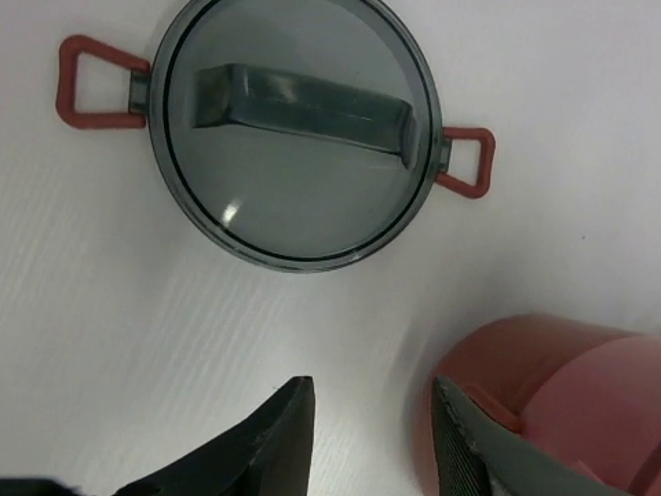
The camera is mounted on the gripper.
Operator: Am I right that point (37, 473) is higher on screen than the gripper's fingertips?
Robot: no
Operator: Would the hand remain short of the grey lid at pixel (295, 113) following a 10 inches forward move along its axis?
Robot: no
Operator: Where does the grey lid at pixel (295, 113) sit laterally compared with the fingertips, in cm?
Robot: left 3 centimetres
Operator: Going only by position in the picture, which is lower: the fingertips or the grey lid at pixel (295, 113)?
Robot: the fingertips
